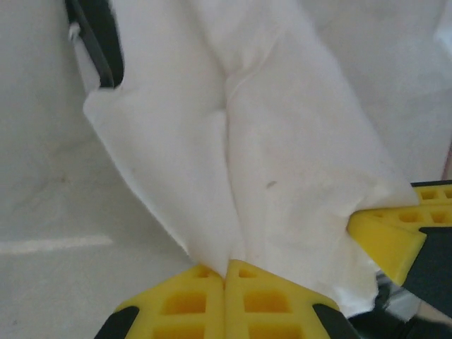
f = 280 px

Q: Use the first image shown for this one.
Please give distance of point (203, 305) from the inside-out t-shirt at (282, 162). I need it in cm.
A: 10.1cm
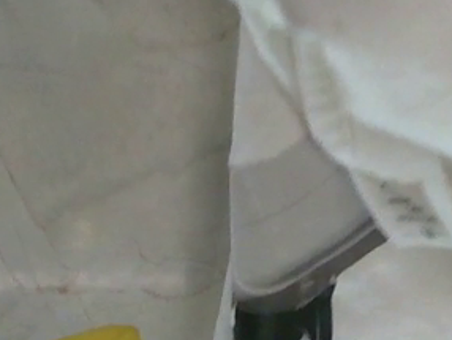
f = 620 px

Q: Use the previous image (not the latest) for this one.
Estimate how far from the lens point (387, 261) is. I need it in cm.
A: 14.2cm
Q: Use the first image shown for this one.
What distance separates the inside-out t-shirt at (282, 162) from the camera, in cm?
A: 15.6cm
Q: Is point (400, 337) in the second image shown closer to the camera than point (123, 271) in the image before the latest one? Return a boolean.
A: true
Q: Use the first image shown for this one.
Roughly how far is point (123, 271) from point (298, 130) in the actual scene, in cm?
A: 16.5cm
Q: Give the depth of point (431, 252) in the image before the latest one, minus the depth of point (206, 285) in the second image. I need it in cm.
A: -3.8cm
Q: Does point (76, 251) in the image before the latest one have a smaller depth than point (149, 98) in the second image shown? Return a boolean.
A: false
